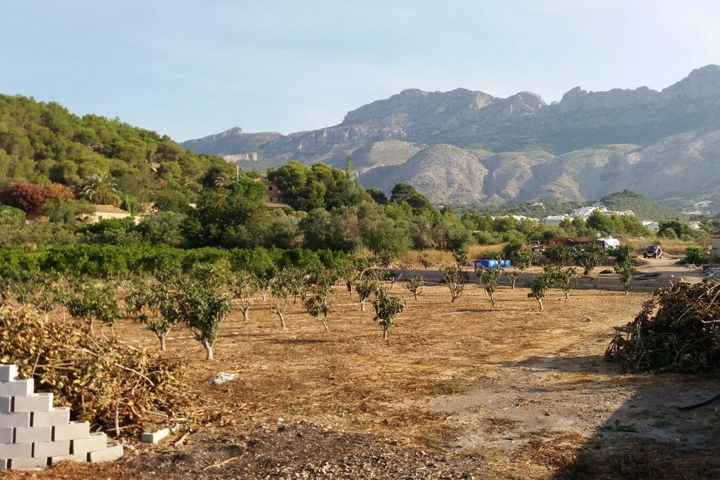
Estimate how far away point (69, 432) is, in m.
6.84
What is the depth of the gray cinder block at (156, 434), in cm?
771.9
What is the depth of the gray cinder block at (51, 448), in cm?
672.7
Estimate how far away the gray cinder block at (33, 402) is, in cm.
664.5
